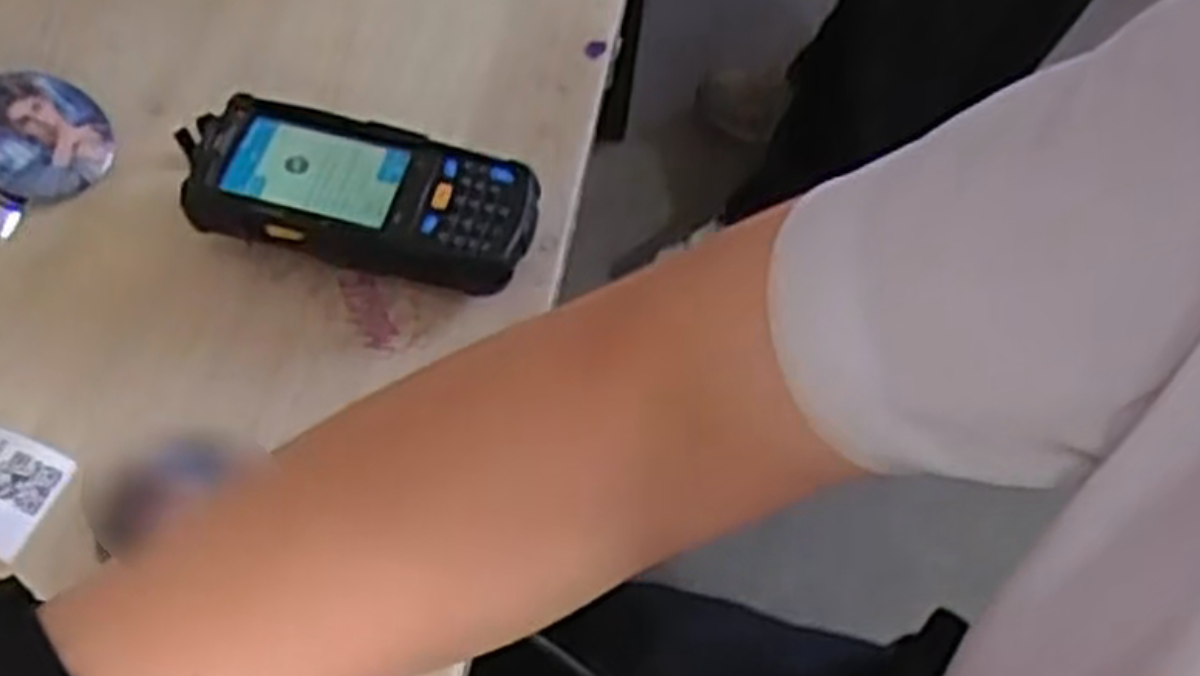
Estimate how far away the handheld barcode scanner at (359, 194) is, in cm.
54.6
